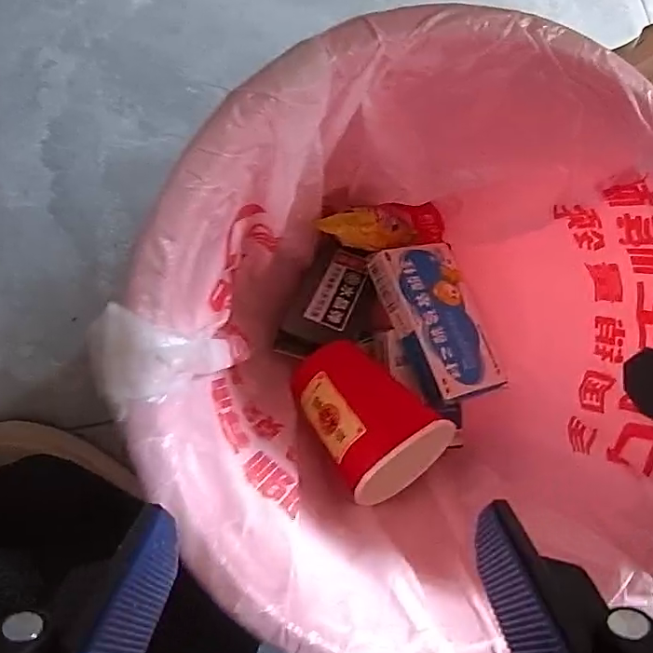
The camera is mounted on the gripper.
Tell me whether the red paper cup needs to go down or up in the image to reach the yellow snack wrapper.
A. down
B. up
B. up
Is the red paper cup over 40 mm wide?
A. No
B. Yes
B. Yes
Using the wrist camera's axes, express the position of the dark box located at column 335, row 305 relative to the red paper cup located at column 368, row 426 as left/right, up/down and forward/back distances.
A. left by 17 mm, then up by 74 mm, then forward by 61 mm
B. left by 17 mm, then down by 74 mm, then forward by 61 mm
A. left by 17 mm, then up by 74 mm, then forward by 61 mm
